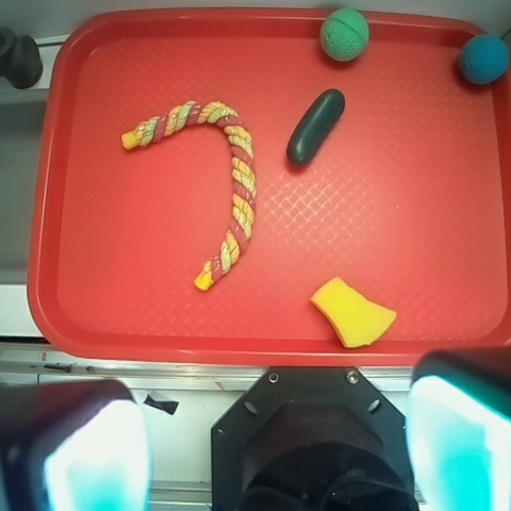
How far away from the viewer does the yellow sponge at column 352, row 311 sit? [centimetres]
about 25.5 cm
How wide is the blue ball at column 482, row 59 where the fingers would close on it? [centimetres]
about 4.1 cm
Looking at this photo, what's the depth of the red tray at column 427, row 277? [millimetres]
about 287 mm
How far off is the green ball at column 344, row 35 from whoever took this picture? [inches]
about 11.0 in
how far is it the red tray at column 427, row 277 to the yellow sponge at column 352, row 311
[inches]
about 3.1 in
